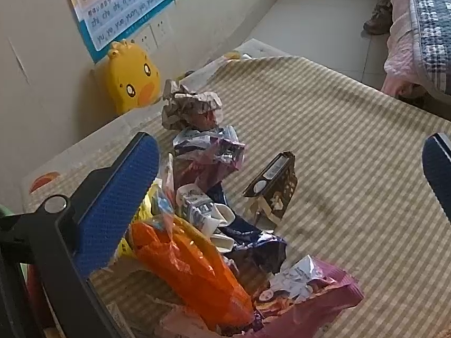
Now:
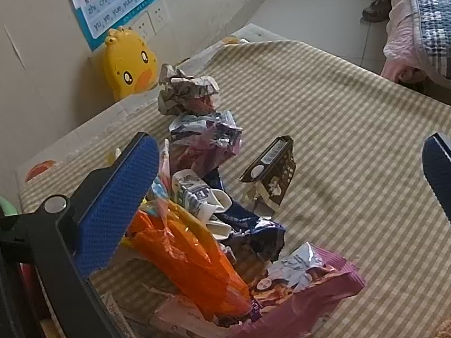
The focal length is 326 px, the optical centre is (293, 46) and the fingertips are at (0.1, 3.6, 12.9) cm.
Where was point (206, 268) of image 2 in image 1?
[210, 280]
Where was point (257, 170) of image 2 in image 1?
[259, 185]
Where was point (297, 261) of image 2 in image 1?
[298, 273]
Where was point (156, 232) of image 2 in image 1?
[161, 245]
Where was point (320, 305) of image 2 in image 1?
[320, 316]
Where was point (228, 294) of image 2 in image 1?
[231, 305]
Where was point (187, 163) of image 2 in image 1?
[191, 177]
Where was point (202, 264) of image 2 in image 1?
[206, 276]
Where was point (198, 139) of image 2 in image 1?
[201, 155]
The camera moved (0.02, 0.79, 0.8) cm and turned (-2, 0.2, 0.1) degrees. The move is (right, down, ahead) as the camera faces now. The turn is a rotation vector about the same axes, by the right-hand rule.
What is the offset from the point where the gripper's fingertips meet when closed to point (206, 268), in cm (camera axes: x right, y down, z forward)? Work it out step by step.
In image 1: (210, 280)
Lens distortion: too large to triangulate
Estimated depth ~ 17.7 cm
Right of the camera ~ -5.8 cm
Down from the camera ~ 15.0 cm
From the fingertips = (right, down, depth) - fingertips = (-5.8, 15.0, 17.7) - (0.1, 3.6, 12.9) = (-5.9, 11.4, 4.8) cm
Would the fingertips close on that exact spot? no
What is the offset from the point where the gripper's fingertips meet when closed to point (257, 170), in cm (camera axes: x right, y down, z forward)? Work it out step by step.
In image 1: (259, 185)
Lens distortion: too large to triangulate
Estimated depth ~ 31.1 cm
Right of the camera ~ -3.6 cm
Down from the camera ~ 12.5 cm
From the fingertips = (right, down, depth) - fingertips = (-3.6, 12.5, 31.1) - (0.1, 3.6, 12.9) = (-3.7, 8.9, 18.2) cm
Would the fingertips close on that exact spot? no
